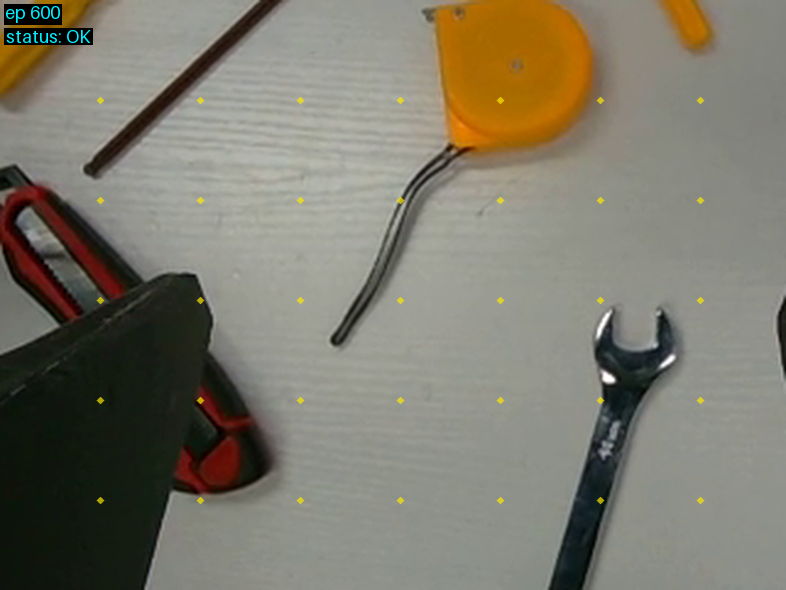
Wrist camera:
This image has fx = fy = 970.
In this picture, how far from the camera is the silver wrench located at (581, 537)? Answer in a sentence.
It's 32.3 cm away.
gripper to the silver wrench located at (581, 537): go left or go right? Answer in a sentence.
I'm going with right.
